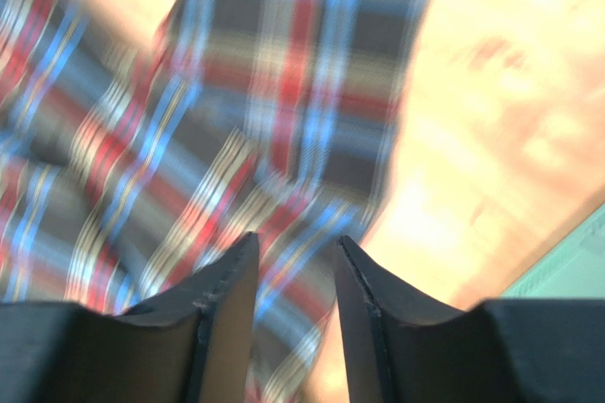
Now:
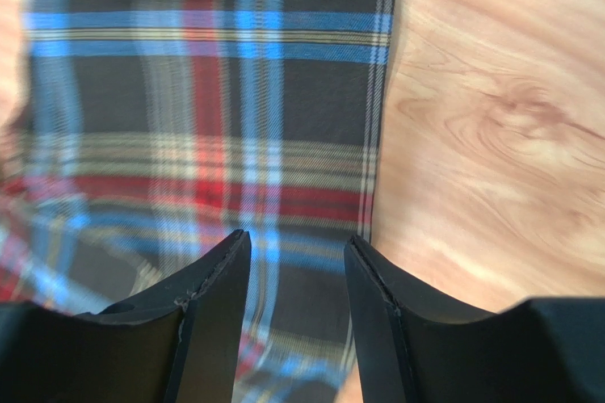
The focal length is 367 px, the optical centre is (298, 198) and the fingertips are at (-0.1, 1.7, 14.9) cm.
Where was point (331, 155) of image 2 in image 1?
[376, 71]
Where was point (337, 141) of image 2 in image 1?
[381, 60]
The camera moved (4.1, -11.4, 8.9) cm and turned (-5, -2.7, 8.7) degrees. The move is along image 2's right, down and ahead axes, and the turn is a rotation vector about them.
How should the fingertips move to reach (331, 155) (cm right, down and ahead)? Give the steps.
Same point in image 1: (376, 71)
Lens distortion: small
Corrected for the turn = (376, 71) rotated by (5, 2.7, -8.7) degrees = (374, 20)
Shift in y = 20 − 155 = -135 px
Pixels from centre = 20 − 198 = -178 px
Depth = (focal length × move down − pixels from centre × move ahead) ÷ shift = (367 × (-11.4) − (-178) × 8.9) ÷ (-135) = (-4183.8 − (-1584.2)) ÷ (-135) = -2599.6 ÷ (-135) = 19.3 cm
Right of the camera = (x − centre x) × depth ÷ focal length = (331 − 298) × 19.3 ÷ 367 = 1.7 cm
Down from the camera = (y − centre y) × depth ÷ focal length = (155 − 198) × 19.3 ÷ 367 = -2.3 cm
Offset = (right, down, depth) − fingertips = (1.7, -2.3, 19.3) − (-0.1, 1.7, 14.9) = (1.8, -4.0, 4.4) cm
Is that point where the fingertips would close? no
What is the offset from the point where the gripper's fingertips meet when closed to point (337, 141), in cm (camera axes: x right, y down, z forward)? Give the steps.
Same point in image 1: (381, 60)
Lens distortion: small
Corrected for the turn = (381, 60) rotated by (5, 2.7, -8.7) degrees = (377, 7)
Shift in y = 7 − 141 = -134 px
Pixels from centre = 7 − 198 = -191 px
Depth = (focal length × move down − pixels from centre × move ahead) ÷ shift = (367 × (-11.4) − (-191) × 8.9) ÷ (-134) = (-4183.8 − (-1699.9)) ÷ (-134) = -2483.9 ÷ (-134) = 18.5 cm
Right of the camera = (x − centre x) × depth ÷ focal length = (337 − 298) × 18.5 ÷ 367 = 2.0 cm
Down from the camera = (y − centre y) × depth ÷ focal length = (141 − 198) × 18.5 ÷ 367 = -2.9 cm
Offset = (right, down, depth) − fingertips = (2.0, -2.9, 18.5) − (-0.1, 1.7, 14.9) = (2.1, -4.6, 3.6) cm
Is that point where the fingertips would close? no
